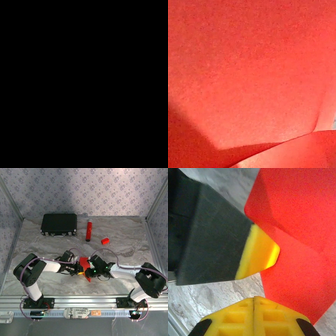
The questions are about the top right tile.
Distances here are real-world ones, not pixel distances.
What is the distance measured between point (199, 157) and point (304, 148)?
2.02 inches

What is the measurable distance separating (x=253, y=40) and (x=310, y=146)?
58 mm

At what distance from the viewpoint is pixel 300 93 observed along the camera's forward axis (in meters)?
0.09

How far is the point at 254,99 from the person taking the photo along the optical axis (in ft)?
0.25

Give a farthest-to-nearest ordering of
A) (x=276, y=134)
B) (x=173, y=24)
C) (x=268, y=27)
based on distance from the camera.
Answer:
(x=276, y=134) > (x=268, y=27) > (x=173, y=24)

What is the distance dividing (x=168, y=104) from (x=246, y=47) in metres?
0.02

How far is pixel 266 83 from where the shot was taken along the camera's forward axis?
77mm

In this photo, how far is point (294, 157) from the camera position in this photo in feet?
0.34

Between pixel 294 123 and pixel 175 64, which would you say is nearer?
pixel 175 64

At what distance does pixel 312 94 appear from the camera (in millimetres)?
102

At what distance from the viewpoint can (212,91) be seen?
6.3 centimetres

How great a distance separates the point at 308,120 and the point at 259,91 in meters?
0.04

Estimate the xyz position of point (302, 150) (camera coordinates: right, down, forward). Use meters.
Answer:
(0.018, 0.024, 0.106)

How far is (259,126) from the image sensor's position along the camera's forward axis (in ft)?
0.27

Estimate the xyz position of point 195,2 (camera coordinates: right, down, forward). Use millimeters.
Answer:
(-10, -14, 52)

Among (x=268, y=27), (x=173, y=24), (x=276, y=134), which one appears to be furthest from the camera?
(x=276, y=134)

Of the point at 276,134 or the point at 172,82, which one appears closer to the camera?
the point at 172,82

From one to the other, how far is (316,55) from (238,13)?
41 millimetres

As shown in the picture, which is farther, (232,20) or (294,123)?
(294,123)

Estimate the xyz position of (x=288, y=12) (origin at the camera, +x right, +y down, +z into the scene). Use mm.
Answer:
(9, -18, 75)

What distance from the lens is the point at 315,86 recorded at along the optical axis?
0.10 meters

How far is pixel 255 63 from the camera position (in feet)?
0.23

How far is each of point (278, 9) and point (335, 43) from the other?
0.128 feet
